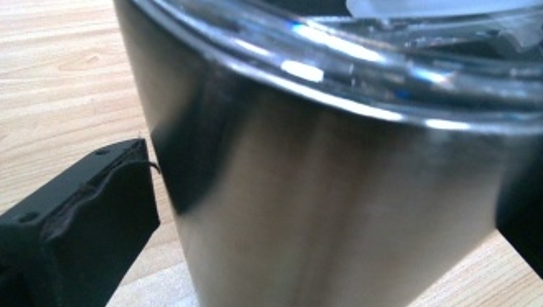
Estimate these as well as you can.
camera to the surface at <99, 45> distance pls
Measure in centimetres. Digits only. 29.8
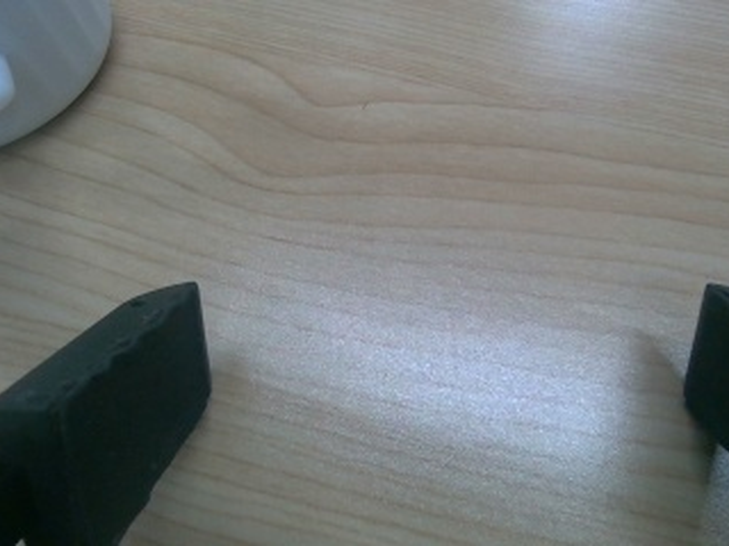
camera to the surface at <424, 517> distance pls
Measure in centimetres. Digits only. 8.9
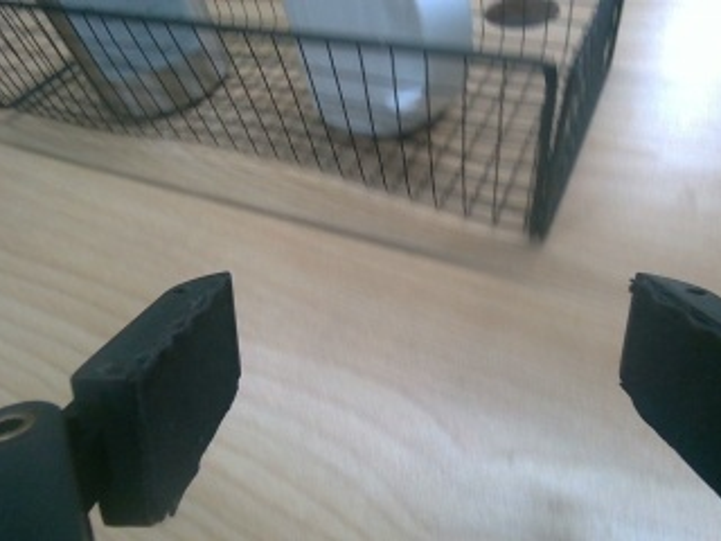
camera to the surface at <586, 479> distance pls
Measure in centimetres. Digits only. 14.2
